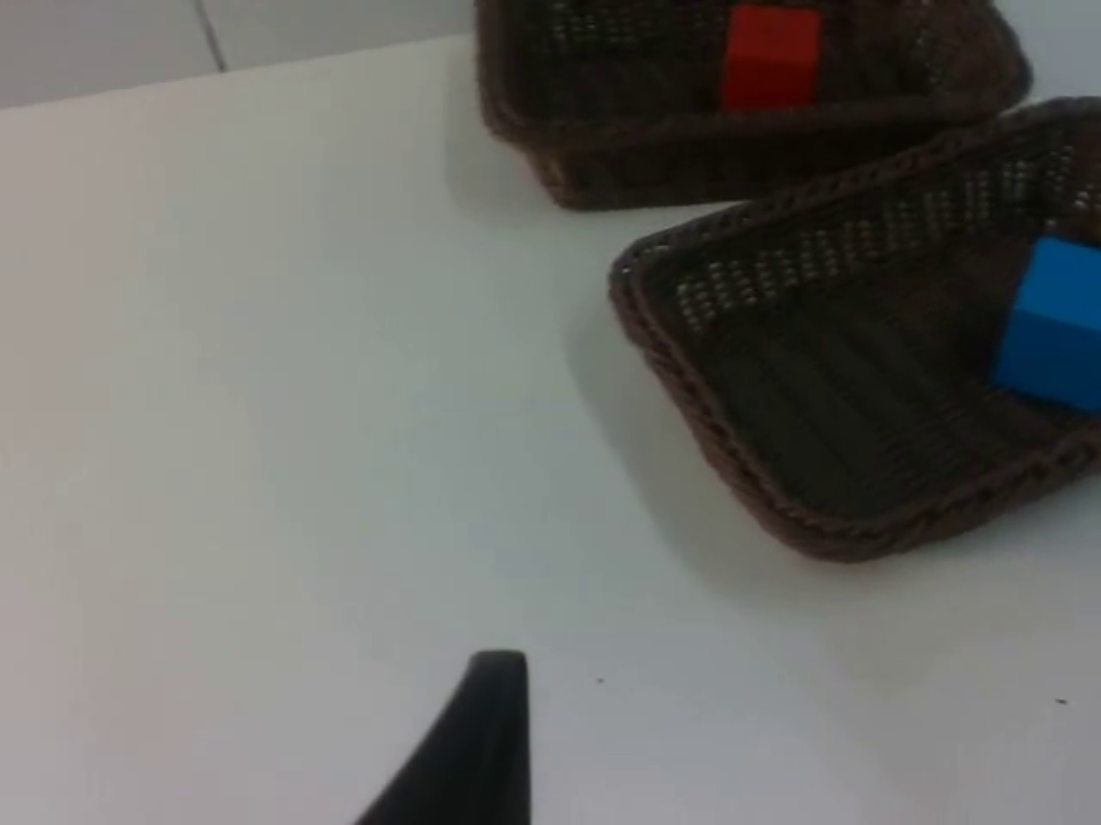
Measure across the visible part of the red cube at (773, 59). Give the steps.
Actual size: about 4.9 cm
Edges: (727, 55), (817, 63)
Size in pixels = sqrt((817 - 727)^2 + (63 - 55)^2) = 90 px
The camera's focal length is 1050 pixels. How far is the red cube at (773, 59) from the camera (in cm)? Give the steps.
Depth = focal length * actual size / size in pixels = 1050 * 4.9 / 90 = 57.2 cm
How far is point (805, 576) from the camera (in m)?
0.449
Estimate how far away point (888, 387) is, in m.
0.497
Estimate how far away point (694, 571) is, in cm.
45.3
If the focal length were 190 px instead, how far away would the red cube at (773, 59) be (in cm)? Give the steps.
Depth = focal length * actual size / size in pixels = 190 * 4.9 / 90 = 10.3 cm
